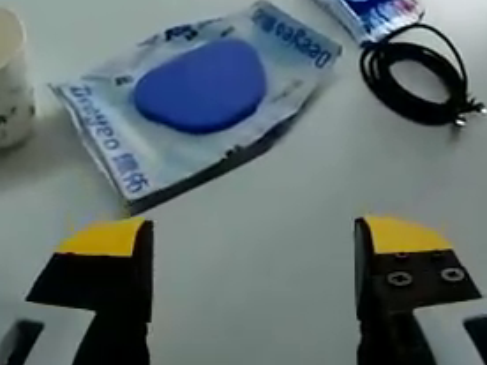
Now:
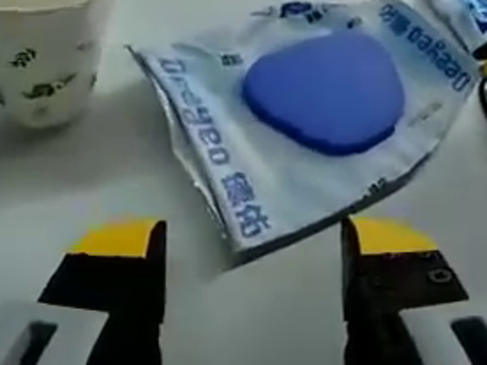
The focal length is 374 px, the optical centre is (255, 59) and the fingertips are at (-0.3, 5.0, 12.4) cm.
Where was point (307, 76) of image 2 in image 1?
[184, 80]
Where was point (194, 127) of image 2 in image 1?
[93, 128]
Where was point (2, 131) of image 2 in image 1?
out of view
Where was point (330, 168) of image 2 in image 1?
[199, 143]
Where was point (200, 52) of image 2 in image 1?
[100, 78]
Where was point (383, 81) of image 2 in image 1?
[248, 73]
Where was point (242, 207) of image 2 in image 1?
[129, 174]
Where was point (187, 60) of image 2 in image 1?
[92, 86]
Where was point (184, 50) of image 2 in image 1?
[89, 79]
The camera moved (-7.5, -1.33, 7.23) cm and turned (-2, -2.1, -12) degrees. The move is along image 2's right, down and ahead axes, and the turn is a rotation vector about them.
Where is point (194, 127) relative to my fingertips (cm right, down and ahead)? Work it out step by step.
Same point in image 1: (93, 128)
Lens distortion: too large to triangulate
Estimated depth ≈ 15.1 cm
Right of the camera = (x - centre x) * depth / focal length = (194 - 255) * 15.1 / 374 = -2.5 cm
Down from the camera = (y - centre y) * depth / focal length = (127 - 59) * 15.1 / 374 = 2.7 cm
Offset = (right, down, depth) - fingertips = (-2.5, 2.7, 15.1) - (-0.3, 5.0, 12.4) = (-2.2, -2.3, 2.7) cm
If I closed now, would that point be between the fingertips? no
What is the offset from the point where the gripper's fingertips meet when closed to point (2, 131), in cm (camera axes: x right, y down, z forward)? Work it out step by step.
Same point in image 1: out of view, so can't triangulate
Estimated depth ≈ 14.0 cm
Right of the camera ≈ -11.5 cm
Down from the camera ≈ 3.3 cm
Offset = (right, down, depth) - fingertips = (-11.5, 3.3, 14.0) - (-0.3, 5.0, 12.4) = (-11.2, -1.7, 1.6) cm
If I closed now, would that point be between the fingertips? no
